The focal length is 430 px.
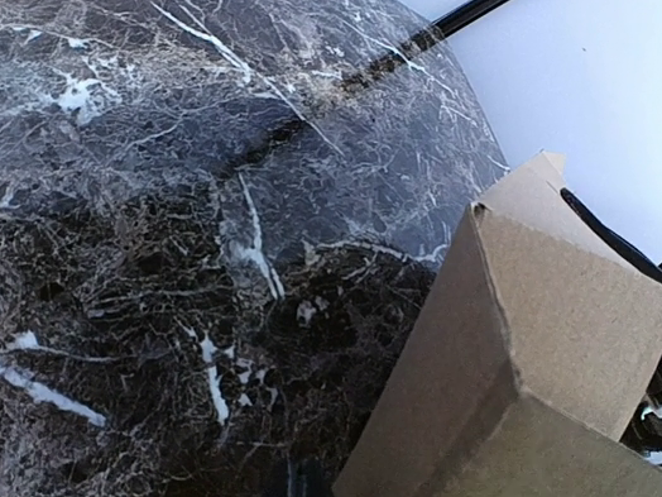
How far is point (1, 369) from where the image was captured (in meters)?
0.11

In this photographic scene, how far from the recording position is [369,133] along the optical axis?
357 millimetres

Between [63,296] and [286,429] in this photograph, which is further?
[286,429]

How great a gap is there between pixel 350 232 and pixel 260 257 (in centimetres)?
8.4

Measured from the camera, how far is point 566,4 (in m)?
0.65

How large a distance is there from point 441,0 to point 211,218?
28.18 inches

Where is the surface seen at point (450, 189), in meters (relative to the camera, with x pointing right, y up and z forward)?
(0.130, 0.064, 0.456)

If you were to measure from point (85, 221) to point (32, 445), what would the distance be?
9.0cm

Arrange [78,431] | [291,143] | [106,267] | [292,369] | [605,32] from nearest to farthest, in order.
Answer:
[78,431], [106,267], [292,369], [291,143], [605,32]

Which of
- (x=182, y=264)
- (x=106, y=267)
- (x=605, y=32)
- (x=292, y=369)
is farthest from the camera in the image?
(x=605, y=32)

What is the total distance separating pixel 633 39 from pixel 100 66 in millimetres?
835

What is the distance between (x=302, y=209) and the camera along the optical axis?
10.21 inches

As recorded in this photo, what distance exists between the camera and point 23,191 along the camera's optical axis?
0.14 meters

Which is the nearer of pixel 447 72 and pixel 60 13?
pixel 60 13

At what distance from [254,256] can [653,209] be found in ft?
2.45

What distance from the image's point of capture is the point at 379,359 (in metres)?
0.27

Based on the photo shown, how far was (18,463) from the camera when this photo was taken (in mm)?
106

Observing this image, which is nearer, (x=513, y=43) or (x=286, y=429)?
(x=286, y=429)

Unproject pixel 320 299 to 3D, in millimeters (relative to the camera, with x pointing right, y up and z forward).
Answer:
(-6, -29, 246)

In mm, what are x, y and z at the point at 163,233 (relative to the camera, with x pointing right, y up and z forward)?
(-74, 7, 183)

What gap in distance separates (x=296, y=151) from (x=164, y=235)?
0.391 ft

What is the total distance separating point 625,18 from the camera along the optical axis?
59.1cm

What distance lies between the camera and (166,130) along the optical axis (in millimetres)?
200
